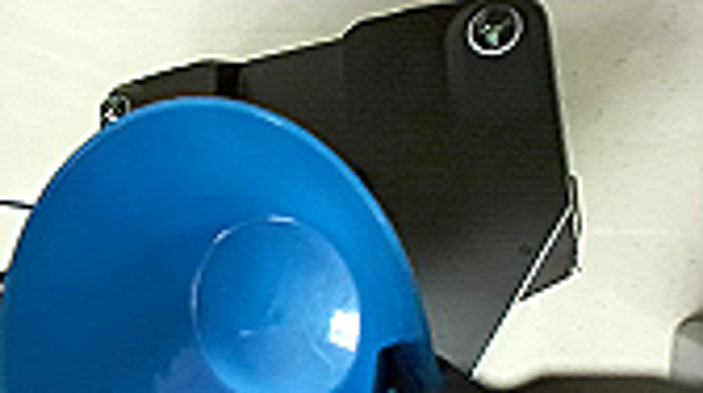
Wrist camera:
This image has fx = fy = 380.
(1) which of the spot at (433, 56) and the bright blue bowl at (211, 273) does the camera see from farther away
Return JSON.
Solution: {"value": "spot at (433, 56)"}
